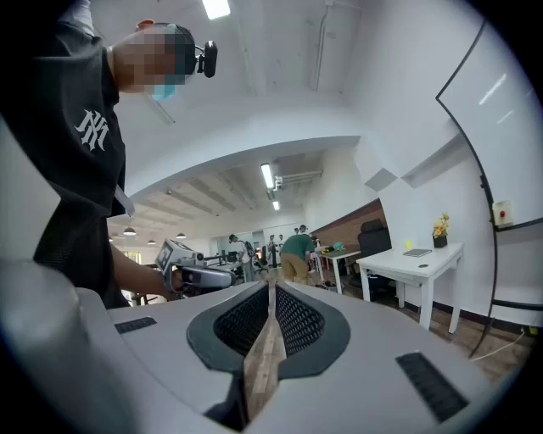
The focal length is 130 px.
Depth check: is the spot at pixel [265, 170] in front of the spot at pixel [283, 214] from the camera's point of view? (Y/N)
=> Y
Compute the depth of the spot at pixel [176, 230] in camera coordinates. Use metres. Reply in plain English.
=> The picture puts the spot at pixel [176, 230] at a depth of 4.95 metres.
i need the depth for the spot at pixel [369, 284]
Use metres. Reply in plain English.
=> Along the camera's viewing axis, the spot at pixel [369, 284] is 1.19 metres out.
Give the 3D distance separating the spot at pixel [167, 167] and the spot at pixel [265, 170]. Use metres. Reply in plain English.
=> A string stretched from the spot at pixel [167, 167] to the spot at pixel [265, 170] would measure 2.08 metres.
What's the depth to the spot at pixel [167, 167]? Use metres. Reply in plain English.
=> The spot at pixel [167, 167] sits 1.43 metres from the camera.
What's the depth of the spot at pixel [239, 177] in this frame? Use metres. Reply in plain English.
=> The camera's distance to the spot at pixel [239, 177] comes out to 3.84 metres.
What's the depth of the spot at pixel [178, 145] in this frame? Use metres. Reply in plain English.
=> From where the picture was taken, the spot at pixel [178, 145] is about 1.46 metres away.
